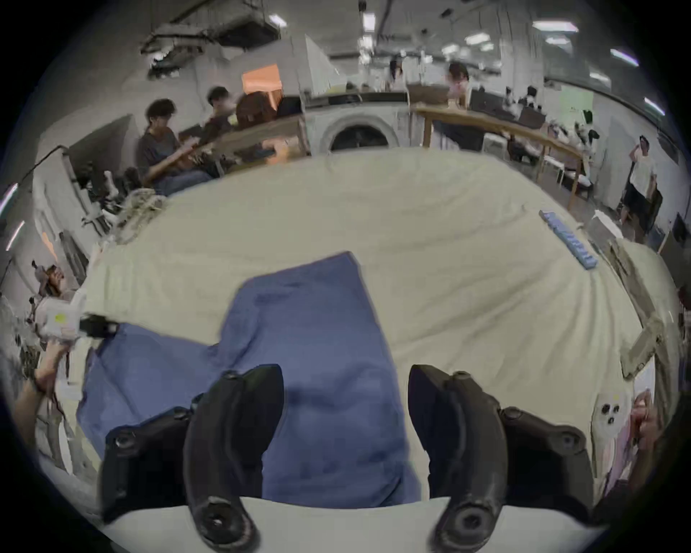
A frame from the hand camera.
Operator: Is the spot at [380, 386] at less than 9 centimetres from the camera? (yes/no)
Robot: no
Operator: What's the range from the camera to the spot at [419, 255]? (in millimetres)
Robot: 265 millimetres
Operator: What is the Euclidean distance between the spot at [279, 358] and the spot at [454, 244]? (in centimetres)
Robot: 27.3 centimetres
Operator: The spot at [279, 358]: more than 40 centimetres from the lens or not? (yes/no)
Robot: no
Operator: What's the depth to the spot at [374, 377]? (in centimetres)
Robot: 16.0 centimetres
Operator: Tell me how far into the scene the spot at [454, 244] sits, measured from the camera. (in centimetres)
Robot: 27.2 centimetres
